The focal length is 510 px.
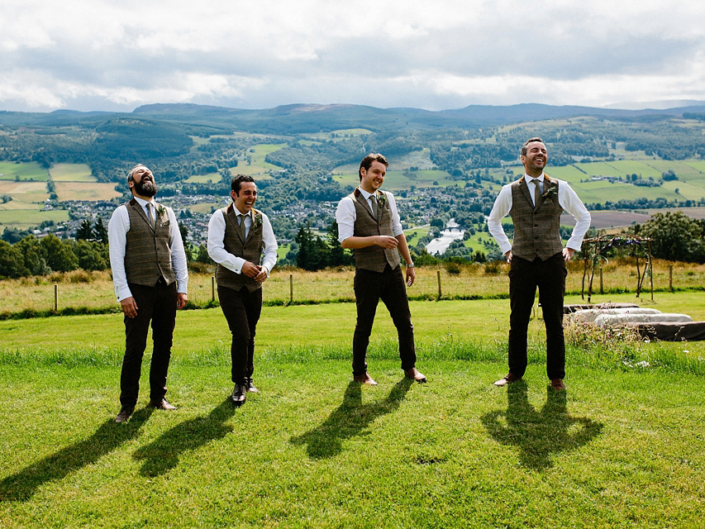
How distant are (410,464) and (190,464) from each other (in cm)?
168

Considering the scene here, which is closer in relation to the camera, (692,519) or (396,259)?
(692,519)

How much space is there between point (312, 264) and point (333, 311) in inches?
1280

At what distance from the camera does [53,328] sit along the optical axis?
14.7 metres

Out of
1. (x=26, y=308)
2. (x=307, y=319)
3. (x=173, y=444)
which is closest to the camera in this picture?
(x=173, y=444)

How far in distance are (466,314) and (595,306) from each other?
4.32 meters

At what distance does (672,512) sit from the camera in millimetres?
3156

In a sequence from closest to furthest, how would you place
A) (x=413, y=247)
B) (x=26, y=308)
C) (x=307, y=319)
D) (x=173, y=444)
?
(x=173, y=444) < (x=307, y=319) < (x=26, y=308) < (x=413, y=247)

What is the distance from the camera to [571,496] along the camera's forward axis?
3378 mm

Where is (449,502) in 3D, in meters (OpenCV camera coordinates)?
(0.62, 1.54, 3.33)

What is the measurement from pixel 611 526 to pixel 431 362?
3.81 metres

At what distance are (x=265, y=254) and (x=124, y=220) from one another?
158cm

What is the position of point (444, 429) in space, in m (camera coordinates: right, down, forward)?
(0.78, 1.41, 4.41)

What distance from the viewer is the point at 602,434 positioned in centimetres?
426

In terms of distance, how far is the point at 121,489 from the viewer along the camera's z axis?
3.55 metres

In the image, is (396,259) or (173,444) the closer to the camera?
(173,444)

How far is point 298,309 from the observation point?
1757 centimetres

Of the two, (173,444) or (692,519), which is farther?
(173,444)

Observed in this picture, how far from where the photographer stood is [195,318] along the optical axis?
15.5 metres

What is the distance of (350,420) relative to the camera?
470 cm

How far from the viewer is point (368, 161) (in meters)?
5.59

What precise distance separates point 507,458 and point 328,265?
45326mm

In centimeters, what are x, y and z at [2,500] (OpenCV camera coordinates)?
(-240, 161, 342)
